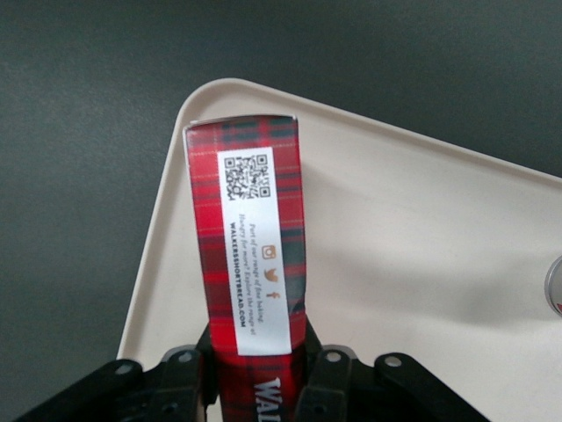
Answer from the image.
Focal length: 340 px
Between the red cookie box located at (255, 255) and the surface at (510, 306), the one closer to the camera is the red cookie box located at (255, 255).
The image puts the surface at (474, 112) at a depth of 9.4 inches.
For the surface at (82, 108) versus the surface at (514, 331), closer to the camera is the surface at (82, 108).
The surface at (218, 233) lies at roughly 4.5 inches from the camera.
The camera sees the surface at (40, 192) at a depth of 8.3 inches.
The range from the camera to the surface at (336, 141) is 9.0 inches.
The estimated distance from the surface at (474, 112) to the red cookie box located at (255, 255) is 8.3 inches.
